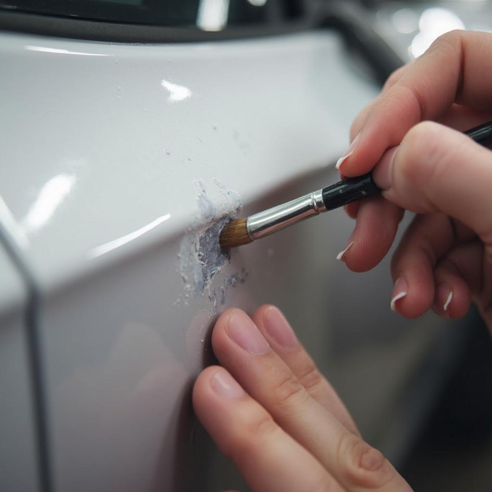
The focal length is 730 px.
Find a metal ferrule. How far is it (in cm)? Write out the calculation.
Pixel: (284, 215)
Endpoints: (248, 230), (322, 200)
Size in pixels = √((322 − 248)² + (230 − 200)²) = 80 px
Physical size ≈ 2.4 cm
Depth = focal length × physical size / size in pixels = 730 × 2.4 / 80 = 21.9 cm
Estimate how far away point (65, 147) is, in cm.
18.4
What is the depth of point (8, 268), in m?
0.162
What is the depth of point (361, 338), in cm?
31.9
